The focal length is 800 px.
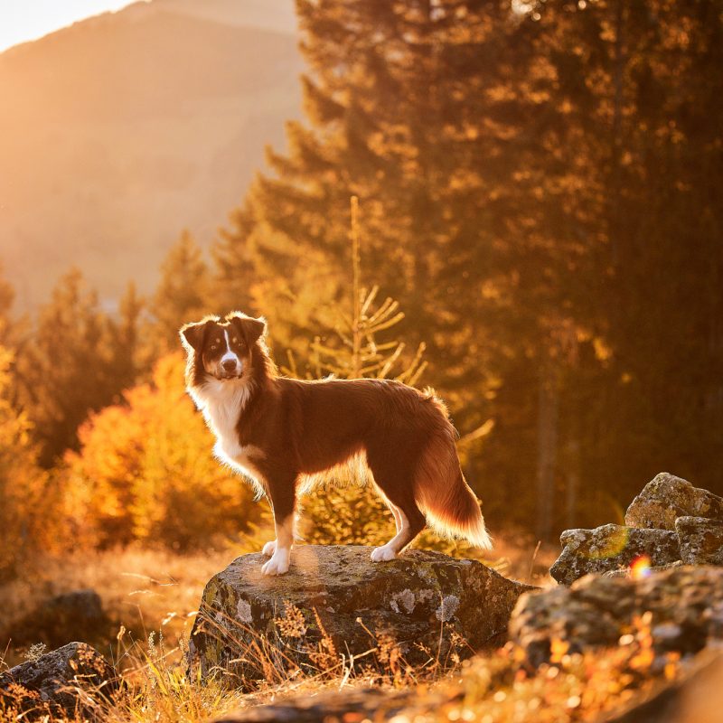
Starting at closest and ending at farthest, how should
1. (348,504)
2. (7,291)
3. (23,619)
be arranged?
1. (348,504)
2. (23,619)
3. (7,291)

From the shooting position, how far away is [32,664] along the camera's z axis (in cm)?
523

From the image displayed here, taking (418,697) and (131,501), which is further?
(131,501)

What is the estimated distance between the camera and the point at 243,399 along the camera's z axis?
5613 mm

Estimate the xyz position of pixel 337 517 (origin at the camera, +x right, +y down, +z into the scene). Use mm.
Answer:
(-241, 1571, 8031)

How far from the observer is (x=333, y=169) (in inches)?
959

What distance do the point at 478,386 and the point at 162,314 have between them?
23.9m

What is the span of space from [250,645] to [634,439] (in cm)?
1596

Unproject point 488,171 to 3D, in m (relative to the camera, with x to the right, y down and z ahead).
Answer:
(3.76, -5.64, 23.62)

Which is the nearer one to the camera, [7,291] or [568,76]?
[568,76]

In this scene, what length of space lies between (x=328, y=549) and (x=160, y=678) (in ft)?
6.92

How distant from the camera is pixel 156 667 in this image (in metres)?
4.93

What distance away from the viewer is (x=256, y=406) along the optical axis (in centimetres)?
565

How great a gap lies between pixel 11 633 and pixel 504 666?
59.6 feet

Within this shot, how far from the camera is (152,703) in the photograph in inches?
176

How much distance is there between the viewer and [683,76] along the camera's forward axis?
69.6 ft

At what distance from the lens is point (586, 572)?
218 inches

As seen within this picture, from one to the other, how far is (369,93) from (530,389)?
10734 mm

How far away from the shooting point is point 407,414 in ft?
18.9

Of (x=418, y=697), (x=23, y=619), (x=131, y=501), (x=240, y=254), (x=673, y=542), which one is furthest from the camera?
(x=240, y=254)

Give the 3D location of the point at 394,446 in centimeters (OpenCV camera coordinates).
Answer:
(24, 61, 572)

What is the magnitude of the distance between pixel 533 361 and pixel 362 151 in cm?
824

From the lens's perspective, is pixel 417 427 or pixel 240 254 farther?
pixel 240 254
